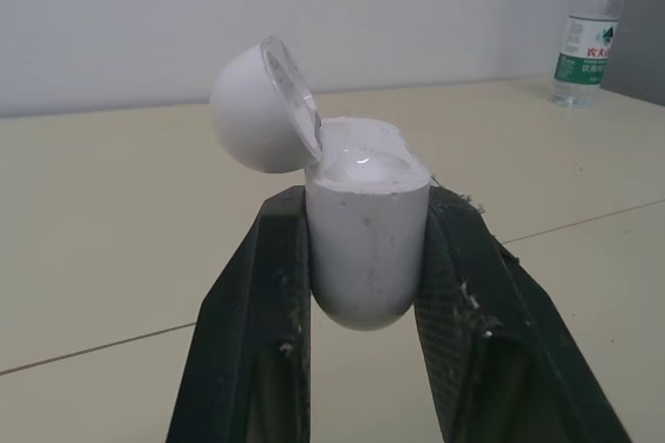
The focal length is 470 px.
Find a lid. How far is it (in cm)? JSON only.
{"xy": [266, 118], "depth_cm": 7.1}
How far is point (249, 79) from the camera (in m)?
0.07
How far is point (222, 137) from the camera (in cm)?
7.6
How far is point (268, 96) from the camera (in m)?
0.07
